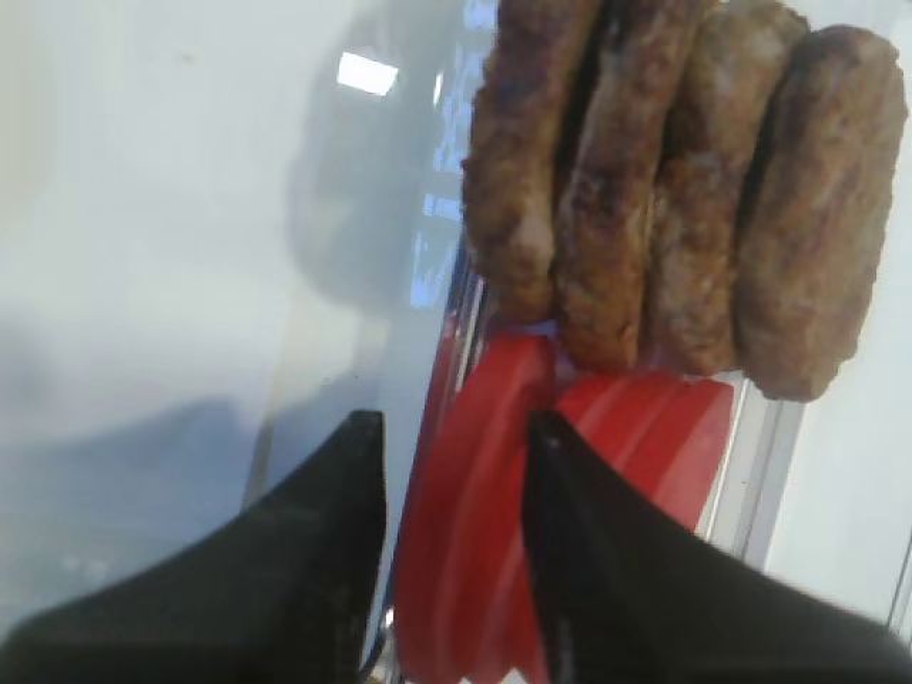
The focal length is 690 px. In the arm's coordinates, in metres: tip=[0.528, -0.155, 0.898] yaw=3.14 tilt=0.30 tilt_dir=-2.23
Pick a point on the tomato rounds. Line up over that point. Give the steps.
Tomato rounds: at (478, 542)
Going straight down, the gripper lands at: (454, 458)
Error right in the image ≈ 0.003 m
Error up in the image ≈ -0.015 m
Image right, in the arm's axes = (cos(yaw), sin(yaw)) = (cos(3.14), sin(3.14)) = (-1.000, 0.002)
Image up, in the arm's axes = (-sin(yaw), cos(yaw)) = (-0.002, -1.000)
Move = error right × image right + error up × image up = 0.003 × (-1.000, 0.002) + (-0.015) × (-0.002, -1.000) = (-0.003, 0.015) m
Target = tip + move = (0.528, -0.155) + (-0.003, 0.015) = (0.525, -0.140) m
Distance to move = √((-0.003)² + 0.015²) = 0.015 m
Lined up before the move (within 0.02 m)? 0.015 < 0.02, so yes
